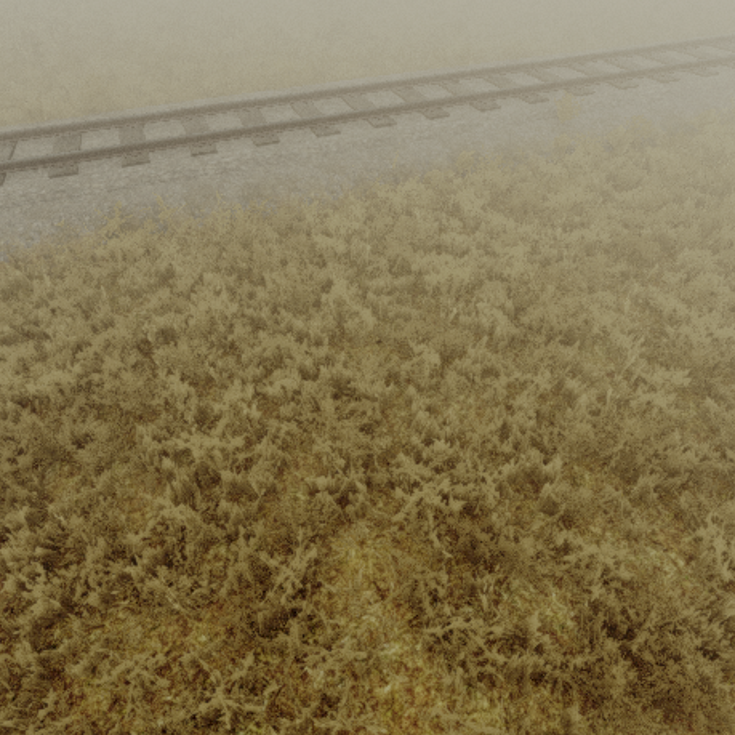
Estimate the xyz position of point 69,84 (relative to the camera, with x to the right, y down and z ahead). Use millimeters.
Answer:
(-8403, -8000, 13673)

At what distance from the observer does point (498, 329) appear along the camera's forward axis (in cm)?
651

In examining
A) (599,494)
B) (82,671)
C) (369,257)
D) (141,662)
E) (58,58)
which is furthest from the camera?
(58,58)

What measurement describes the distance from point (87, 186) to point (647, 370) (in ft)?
29.7

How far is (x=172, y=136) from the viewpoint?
9300mm

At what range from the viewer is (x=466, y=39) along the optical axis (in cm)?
1596

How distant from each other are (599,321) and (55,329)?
6982 mm

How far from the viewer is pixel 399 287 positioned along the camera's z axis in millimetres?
7274

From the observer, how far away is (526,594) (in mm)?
4569

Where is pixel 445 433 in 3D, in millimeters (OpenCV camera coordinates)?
(837, 693, 5627)

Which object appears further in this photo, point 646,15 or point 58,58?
point 646,15

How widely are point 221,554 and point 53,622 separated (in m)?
1.41

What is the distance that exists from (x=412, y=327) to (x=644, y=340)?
9.09 feet

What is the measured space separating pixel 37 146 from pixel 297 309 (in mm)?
6957

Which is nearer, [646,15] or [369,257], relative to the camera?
[369,257]

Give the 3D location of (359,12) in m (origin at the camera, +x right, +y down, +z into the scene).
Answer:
(-0.33, -13.78, 19.03)

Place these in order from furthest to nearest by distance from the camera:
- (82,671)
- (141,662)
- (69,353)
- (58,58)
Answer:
(58,58), (69,353), (82,671), (141,662)

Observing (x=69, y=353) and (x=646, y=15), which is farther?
(x=646, y=15)

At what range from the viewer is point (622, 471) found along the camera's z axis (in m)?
5.43

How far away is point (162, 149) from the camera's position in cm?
930

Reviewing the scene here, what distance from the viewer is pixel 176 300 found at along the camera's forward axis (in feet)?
21.9

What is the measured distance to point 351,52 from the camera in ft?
50.4

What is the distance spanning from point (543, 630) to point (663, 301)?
173 inches
